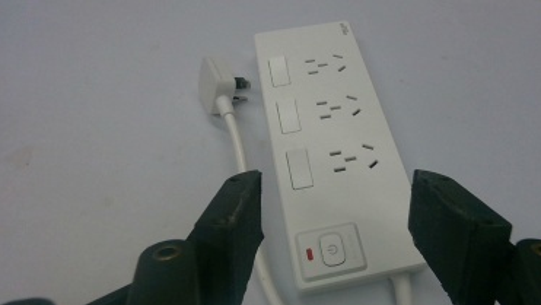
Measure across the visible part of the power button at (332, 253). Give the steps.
Actual span ≈ 1.9 cm
Endpoints: (328, 233), (335, 265)
Apparent span = sqrt((335 - 328)^2 + (265 - 233)^2) = 33 px
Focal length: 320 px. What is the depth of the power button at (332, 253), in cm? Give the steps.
Depth = focal length * actual span / apparent span = 320 * 1.9 / 33 = 18.4 cm
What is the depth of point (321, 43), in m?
0.27
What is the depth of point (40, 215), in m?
0.23
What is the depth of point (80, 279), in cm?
20.6
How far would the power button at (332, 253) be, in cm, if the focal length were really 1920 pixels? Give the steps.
Depth = focal length * actual span / apparent span = 1920 * 1.9 / 33 = 110.5 cm
